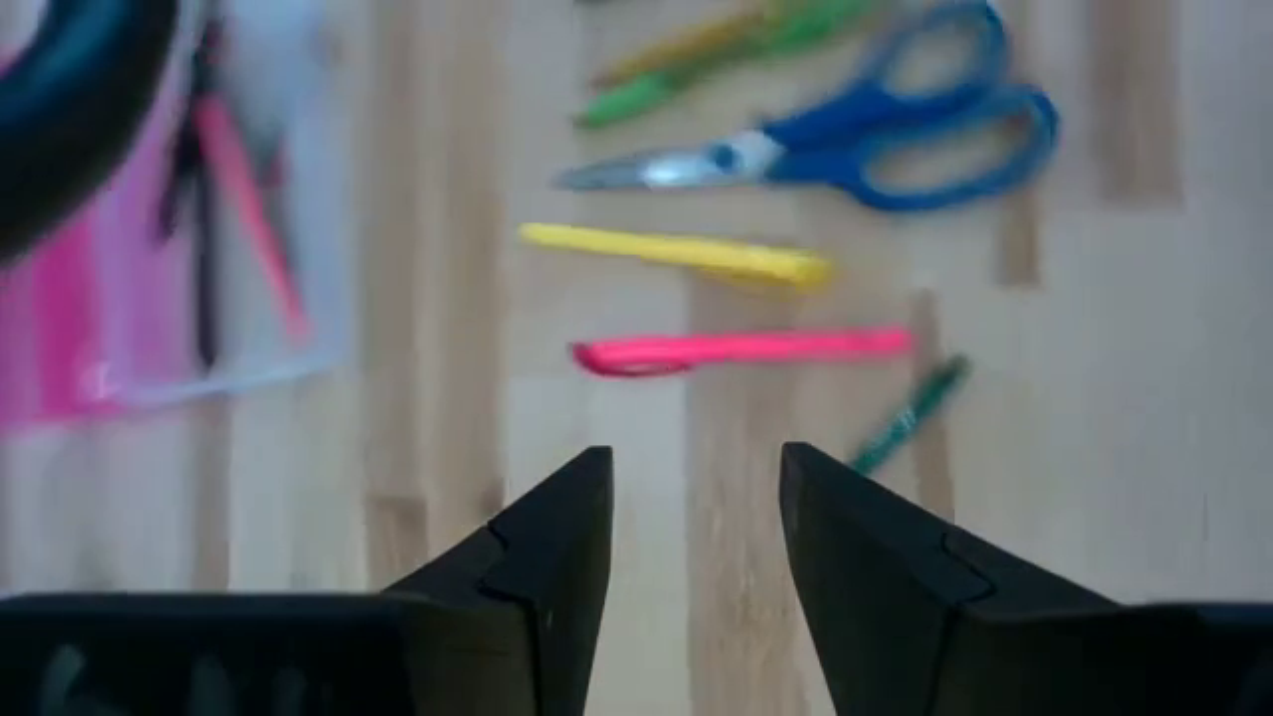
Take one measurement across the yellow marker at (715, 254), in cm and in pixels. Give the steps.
Actual span ~ 13.7 cm
Edge pixels: (524, 224), (830, 273)
Span in pixels = sqrt((830 - 524)**2 + (273 - 224)**2) = 310 px
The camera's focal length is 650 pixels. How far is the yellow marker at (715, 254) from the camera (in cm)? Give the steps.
Depth = focal length * actual span / span in pixels = 650 * 13.7 / 310 = 28.7 cm
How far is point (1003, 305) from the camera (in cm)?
23.6
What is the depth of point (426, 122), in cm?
31.8
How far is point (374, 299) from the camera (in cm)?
32.7
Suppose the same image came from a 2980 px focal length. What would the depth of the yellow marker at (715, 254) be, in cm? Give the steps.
Depth = focal length * actual span / span in pixels = 2980 * 13.7 / 310 = 131.7 cm
